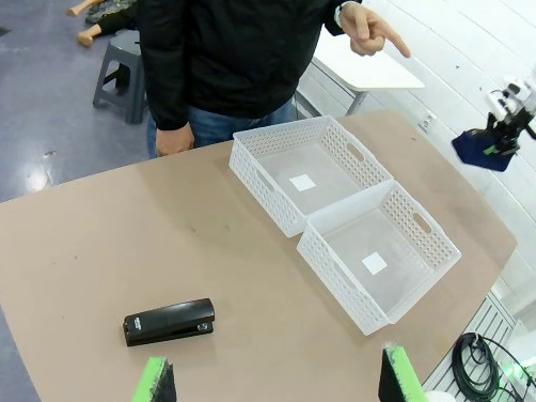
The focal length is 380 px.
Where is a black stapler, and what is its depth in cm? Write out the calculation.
Pixel: (184, 320)
Edges: (124, 330), (214, 314)
Span in the image = √((214 - 124)² + (330 - 314)²) = 91 px
Real span ≈ 11.4 cm
Distance from the camera = focal length × real span / span in the image = 380 × 11.4 / 91 = 47.6 cm
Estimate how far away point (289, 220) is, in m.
0.650
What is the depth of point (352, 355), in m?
0.582
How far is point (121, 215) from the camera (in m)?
0.576
